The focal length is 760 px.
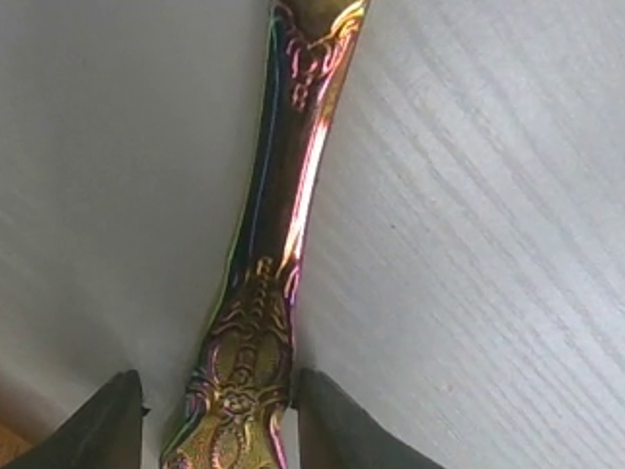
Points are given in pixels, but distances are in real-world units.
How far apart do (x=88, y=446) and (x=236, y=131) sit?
0.177 ft

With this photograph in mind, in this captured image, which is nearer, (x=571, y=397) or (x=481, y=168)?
(x=481, y=168)

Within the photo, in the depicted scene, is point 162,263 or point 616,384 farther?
point 616,384

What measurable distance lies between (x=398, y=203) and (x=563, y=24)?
0.036 m

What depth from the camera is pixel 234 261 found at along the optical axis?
13.2cm

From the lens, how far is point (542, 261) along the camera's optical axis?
13.9 centimetres

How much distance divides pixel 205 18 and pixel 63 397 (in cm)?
7.8

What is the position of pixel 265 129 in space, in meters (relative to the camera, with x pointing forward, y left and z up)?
(0.122, 0.008, 0.016)

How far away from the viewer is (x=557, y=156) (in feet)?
0.425

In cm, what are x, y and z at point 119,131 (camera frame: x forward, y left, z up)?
(12.0, 3.1, 1.6)

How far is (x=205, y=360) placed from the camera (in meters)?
0.139

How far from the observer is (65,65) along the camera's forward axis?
11.5 centimetres

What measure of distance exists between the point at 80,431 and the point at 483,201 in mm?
75

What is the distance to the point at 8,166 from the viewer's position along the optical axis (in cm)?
12.1

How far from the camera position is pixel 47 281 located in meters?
0.132

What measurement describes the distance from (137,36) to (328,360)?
0.226ft

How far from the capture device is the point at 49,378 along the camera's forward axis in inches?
5.57

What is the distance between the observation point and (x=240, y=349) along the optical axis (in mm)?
138

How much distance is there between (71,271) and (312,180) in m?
0.046

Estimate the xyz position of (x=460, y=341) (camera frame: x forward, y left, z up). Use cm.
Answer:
(14.6, -2.7, -2.0)

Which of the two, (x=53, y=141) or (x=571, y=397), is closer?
(x=53, y=141)
